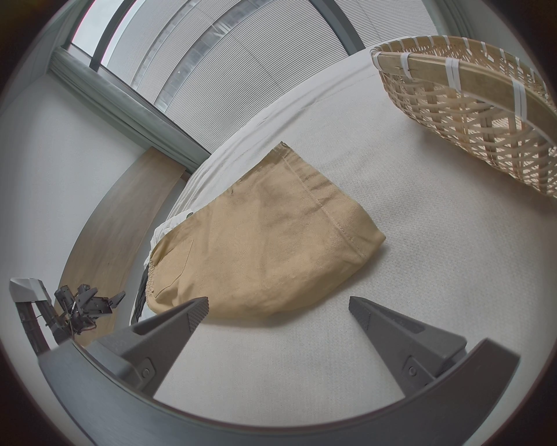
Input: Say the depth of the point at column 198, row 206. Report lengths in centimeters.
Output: Depth: 46.8 cm.
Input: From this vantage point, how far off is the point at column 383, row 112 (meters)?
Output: 0.144 m from the camera.
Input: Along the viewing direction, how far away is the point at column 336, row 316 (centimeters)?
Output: I'd say 8.8 cm.
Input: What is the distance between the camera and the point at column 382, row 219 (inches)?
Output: Looks like 3.8 in.
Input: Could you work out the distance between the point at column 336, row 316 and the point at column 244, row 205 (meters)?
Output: I'd say 0.195 m.
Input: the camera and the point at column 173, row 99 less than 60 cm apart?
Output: No.
